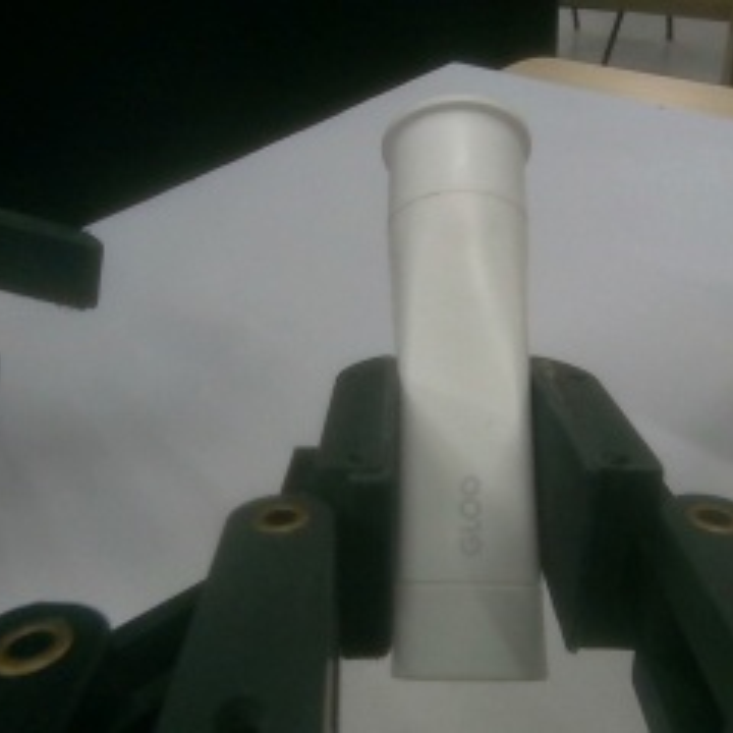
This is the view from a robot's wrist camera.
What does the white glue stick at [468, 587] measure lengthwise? Around 77 mm long.
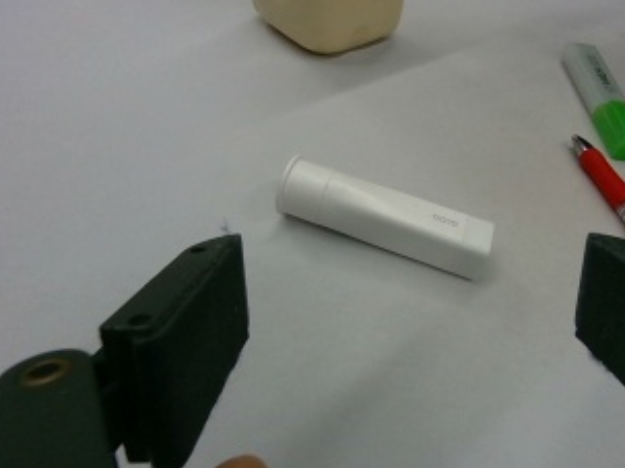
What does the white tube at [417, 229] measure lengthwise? Around 88 mm long.
